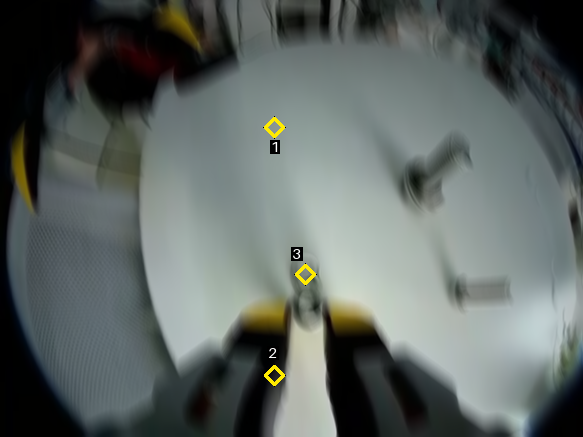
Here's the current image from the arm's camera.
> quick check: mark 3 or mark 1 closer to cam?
mark 3
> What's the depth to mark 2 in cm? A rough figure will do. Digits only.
5
